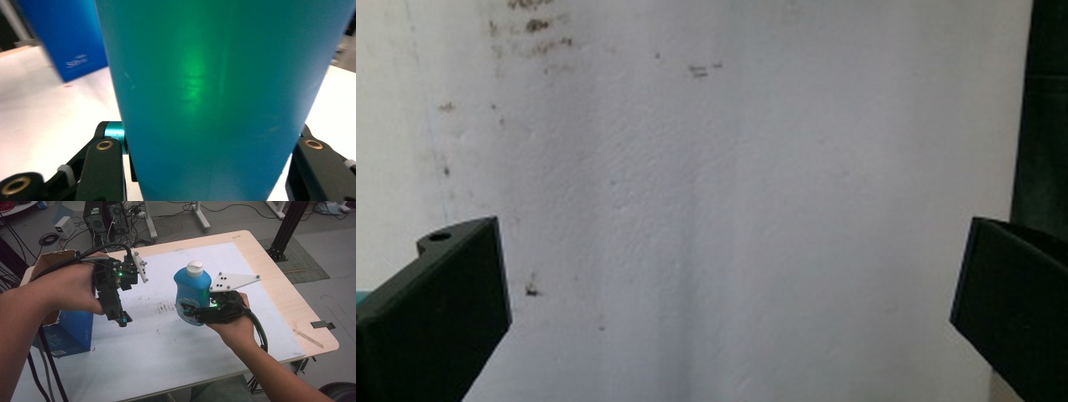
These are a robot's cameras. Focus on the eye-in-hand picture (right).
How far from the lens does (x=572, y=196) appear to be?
0.242 meters

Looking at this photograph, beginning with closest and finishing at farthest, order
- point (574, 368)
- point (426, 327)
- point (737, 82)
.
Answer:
1. point (426, 327)
2. point (737, 82)
3. point (574, 368)

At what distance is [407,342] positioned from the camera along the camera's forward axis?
0.061 metres

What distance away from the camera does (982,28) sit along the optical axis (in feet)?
0.791

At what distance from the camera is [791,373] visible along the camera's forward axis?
26.7 centimetres

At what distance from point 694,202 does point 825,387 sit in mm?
133

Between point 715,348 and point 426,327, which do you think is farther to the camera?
point 715,348

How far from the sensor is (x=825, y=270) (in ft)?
0.846

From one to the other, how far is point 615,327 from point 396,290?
0.202m

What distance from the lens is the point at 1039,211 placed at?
1.120ft

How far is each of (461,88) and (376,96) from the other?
0.141 ft

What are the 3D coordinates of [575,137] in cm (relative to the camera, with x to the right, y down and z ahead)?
(-6.9, -3.2, 23.7)

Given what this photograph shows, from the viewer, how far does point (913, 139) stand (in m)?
0.249

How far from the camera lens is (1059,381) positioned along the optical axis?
7.4 cm

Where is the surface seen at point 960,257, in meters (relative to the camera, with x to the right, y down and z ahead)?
(0.135, 0.031, 0.261)

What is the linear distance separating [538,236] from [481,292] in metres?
0.170

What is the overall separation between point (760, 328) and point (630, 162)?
11.6 cm

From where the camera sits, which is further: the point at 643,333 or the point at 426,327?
the point at 643,333

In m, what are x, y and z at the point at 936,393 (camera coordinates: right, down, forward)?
(0.131, 0.113, 0.275)

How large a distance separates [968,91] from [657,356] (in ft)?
0.707

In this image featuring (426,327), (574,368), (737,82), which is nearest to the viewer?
(426,327)

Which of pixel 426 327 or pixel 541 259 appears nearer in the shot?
pixel 426 327

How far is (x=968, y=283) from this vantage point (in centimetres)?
9.6
